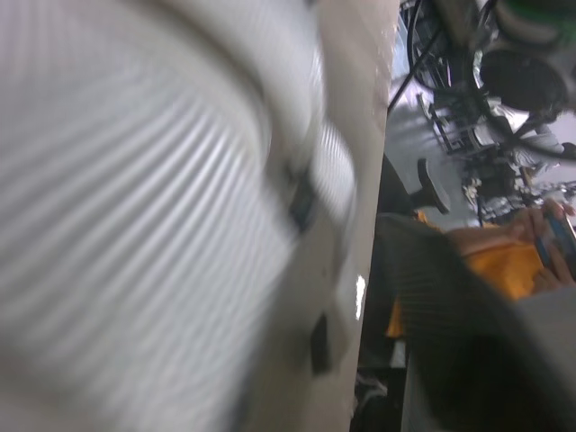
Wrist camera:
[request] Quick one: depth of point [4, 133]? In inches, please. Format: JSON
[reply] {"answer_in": 3.2}
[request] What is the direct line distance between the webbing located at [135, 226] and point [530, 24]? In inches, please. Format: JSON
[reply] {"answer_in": 10.2}
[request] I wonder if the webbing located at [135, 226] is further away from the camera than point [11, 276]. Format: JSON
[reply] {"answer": true}
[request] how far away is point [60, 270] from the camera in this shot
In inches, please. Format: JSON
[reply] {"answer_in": 3.3}
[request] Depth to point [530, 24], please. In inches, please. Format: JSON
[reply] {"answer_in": 8.7}
